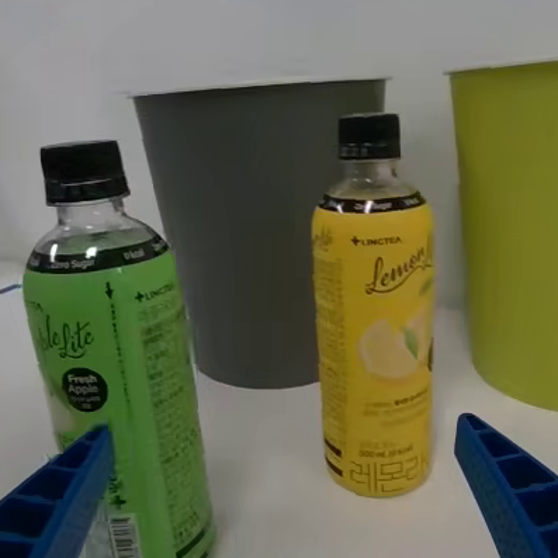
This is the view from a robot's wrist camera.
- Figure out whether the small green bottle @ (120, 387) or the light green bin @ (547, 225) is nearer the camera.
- the small green bottle
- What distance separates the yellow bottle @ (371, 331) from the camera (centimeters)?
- 27.4 centimeters
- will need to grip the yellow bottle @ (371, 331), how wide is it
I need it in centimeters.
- 6.1 centimeters
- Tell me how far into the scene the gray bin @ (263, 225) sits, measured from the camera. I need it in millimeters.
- 381 millimeters
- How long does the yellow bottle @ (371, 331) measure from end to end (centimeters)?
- 20.4 centimeters
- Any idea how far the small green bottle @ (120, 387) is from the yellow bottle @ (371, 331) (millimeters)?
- 124 millimeters
